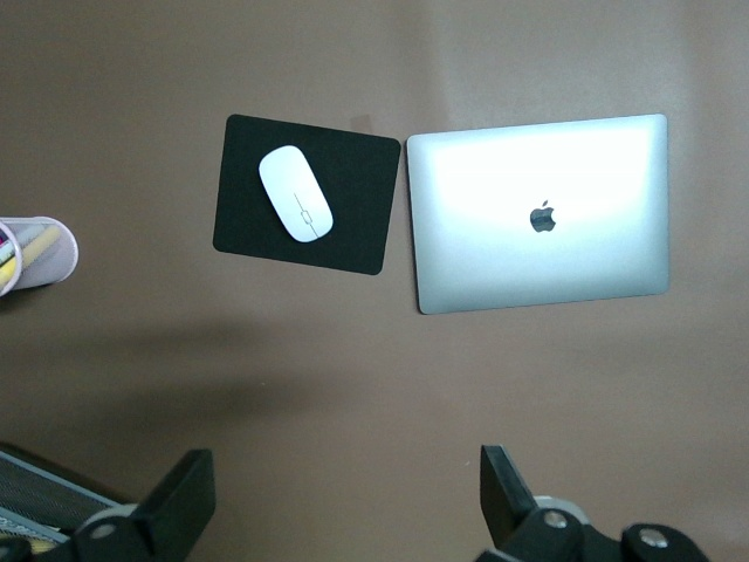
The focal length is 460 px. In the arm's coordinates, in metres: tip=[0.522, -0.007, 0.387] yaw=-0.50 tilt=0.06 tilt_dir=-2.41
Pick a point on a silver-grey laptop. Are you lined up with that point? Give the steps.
Silver-grey laptop: at (531, 213)
Going straight down, the gripper lands at: (375, 292)
Error right in the image ≈ 0.186 m
Error up in the image ≈ 0.091 m
Image right, in the arm's axes = (cos(yaw), sin(yaw)) = (cos(-0.50), sin(-0.50)) = (0.878, -0.479)
Image up, in the arm's axes = (-sin(yaw), cos(yaw)) = (0.479, 0.878)
Move = error right × image right + error up × image up = 0.186 × (0.878, -0.479) + 0.091 × (0.479, 0.878) = (0.207, -0.009) m
Target = tip + move = (0.522, -0.007) + (0.207, -0.009) = (0.729, -0.016) m
Distance to move = √(0.207² + (-0.009)²) = 0.207 m
Lined up (within 0.02 m)? 0.207 ≥ 0.02, so no
